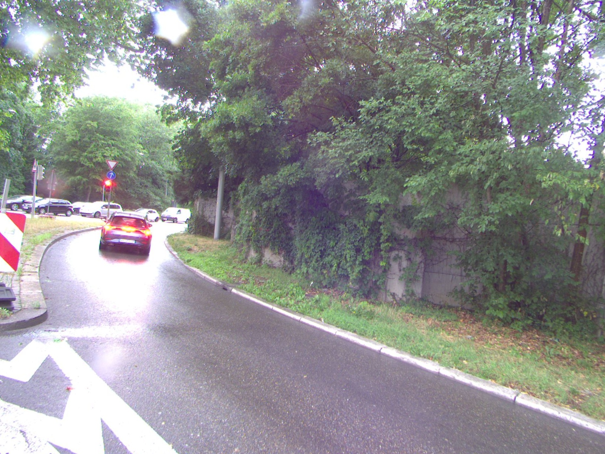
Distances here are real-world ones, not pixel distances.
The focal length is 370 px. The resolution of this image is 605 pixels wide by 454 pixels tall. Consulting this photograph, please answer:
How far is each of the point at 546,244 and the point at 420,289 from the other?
311 centimetres

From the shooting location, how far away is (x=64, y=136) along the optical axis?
182ft

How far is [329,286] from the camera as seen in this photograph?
9.88 m

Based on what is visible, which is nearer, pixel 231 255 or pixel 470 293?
pixel 470 293

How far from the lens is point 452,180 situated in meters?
6.18

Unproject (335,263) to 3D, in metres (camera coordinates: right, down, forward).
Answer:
(0.81, 0.86, 8.93)

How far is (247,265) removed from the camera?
13.0 m

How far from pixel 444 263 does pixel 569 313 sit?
10.7 feet

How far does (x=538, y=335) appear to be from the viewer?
6968mm

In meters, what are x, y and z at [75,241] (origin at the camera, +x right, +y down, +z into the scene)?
(-9.48, 0.58, 16.12)

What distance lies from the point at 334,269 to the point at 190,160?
15.4 m

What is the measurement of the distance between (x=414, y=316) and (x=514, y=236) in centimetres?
257

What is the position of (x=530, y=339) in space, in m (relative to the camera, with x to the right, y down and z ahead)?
(4.17, 1.99, 6.57)

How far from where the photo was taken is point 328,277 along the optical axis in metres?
10.0

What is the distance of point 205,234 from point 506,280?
2038 centimetres

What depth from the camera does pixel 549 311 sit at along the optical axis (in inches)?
287

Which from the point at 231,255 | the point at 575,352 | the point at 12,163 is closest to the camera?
the point at 575,352

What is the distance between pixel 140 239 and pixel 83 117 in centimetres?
5091

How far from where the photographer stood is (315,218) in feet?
33.8

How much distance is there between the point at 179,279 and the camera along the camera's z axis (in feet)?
34.6

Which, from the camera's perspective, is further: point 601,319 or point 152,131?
point 152,131

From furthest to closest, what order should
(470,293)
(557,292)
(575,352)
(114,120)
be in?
(114,120) > (470,293) > (557,292) > (575,352)

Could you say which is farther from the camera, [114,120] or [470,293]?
[114,120]
